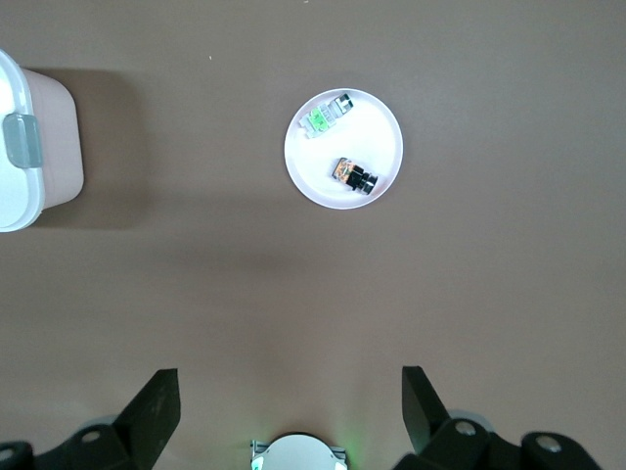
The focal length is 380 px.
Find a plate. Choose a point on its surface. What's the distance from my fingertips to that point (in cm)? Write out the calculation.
Where the fingertips would meet: pixel (290, 374), depth ≈ 16.4 cm
Plate: pixel (366, 136), depth ≈ 60.0 cm
Ahead = object depth - fingertip depth = 60.0 - 16.4 = 43.6 cm
Right of the fingertips ≈ 9.2 cm
Down from the fingertips ≈ -21.8 cm
Straight-line distance = sqrt(ahead^2 + right^2 + down^2) = sqrt(43.6^2 + 9.2^2 + (-21.8)^2) = 49.6 cm
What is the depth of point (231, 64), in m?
0.584
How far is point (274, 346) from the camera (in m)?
0.694
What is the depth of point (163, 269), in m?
0.668
